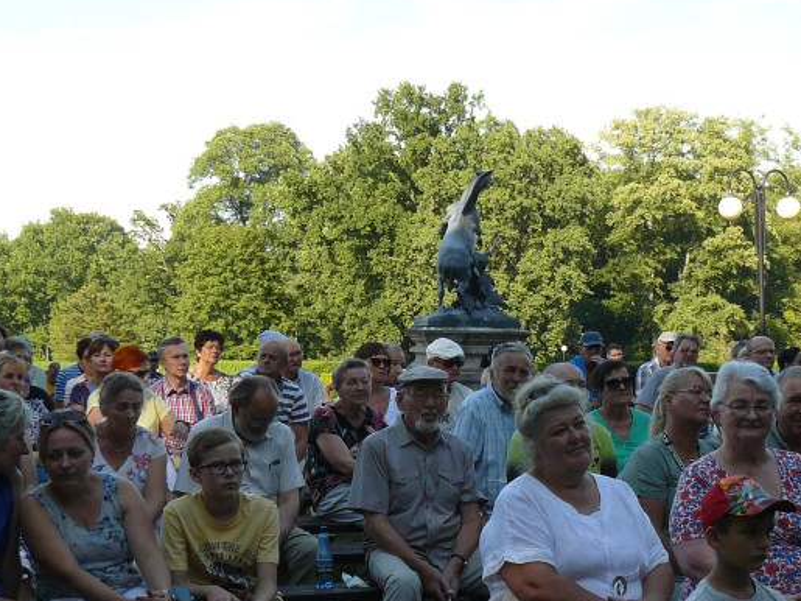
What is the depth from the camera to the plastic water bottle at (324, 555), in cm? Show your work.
Edges: (323, 527), (325, 589)
Actual size parallel to the image plane ≈ 29.9 cm
Size in pixels = √((325 - 323)² + (589 - 527)²) = 62 px
Focal length ≈ 1340 px
Distance = focal length × actual size / size in pixels = 1340 × 29.9 / 62 = 646.2 cm
